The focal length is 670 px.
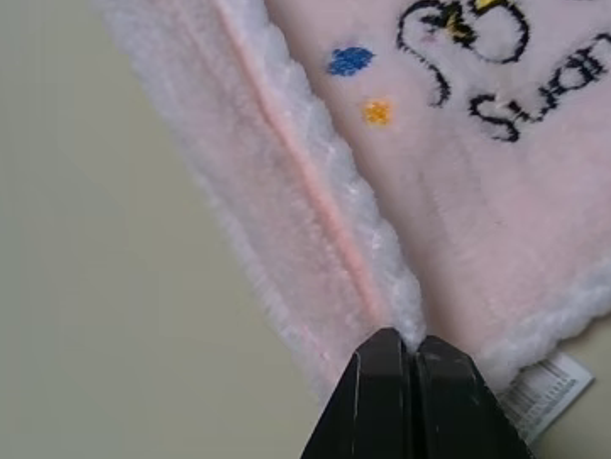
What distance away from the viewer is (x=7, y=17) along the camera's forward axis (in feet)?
0.680

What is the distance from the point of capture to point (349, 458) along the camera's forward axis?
0.089 metres

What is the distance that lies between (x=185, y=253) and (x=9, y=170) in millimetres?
59

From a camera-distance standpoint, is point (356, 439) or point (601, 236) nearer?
point (356, 439)

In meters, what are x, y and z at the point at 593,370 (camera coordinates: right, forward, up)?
(0.063, 0.141, -0.031)

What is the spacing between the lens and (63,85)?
19.5cm

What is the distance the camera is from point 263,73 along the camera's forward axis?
15.8 cm

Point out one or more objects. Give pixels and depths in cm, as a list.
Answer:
- white tag (545, 392): 13.9 cm

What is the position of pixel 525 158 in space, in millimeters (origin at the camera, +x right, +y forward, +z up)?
(48, 146, 15)

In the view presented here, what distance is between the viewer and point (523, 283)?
13.7 cm

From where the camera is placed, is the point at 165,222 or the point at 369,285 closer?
the point at 369,285

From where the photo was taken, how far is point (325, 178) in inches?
5.82

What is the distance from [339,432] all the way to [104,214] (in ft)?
0.349

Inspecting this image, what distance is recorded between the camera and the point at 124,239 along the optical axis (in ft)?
0.573

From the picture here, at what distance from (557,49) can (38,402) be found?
14.9cm

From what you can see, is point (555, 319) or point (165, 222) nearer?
point (555, 319)

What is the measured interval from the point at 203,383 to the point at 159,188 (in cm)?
5.3

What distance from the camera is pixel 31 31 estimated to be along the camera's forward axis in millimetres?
204
